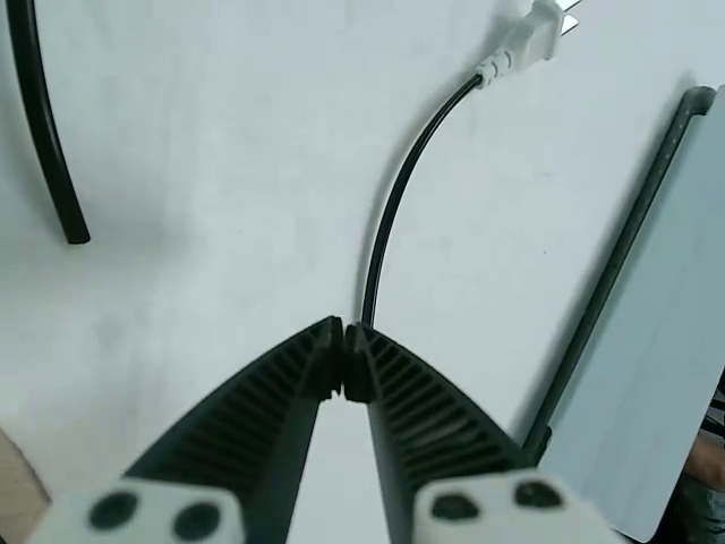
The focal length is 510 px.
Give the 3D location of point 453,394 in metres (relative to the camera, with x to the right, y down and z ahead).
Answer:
(0.019, 0.026, 0.102)

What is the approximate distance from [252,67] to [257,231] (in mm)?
50

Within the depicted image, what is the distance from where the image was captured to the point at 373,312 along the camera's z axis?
200 mm

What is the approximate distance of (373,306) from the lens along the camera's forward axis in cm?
19.9

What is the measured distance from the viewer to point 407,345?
0.728 ft

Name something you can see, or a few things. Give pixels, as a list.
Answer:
- black cable [391, 217]

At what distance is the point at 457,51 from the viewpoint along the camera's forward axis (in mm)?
193

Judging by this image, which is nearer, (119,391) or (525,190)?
(119,391)

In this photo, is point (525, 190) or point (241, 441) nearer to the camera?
point (241, 441)

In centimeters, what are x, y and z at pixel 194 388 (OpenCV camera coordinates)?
(-5.3, 4.0, 16.7)

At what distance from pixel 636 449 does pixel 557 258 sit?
5.76 inches

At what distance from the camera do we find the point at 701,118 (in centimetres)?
29.6

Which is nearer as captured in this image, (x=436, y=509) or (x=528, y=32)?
(x=436, y=509)

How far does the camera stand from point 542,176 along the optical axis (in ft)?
0.811

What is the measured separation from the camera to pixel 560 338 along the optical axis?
28.8 cm

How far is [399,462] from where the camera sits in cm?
8.7

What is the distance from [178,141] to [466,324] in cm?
15.3

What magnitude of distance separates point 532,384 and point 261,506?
0.756 feet
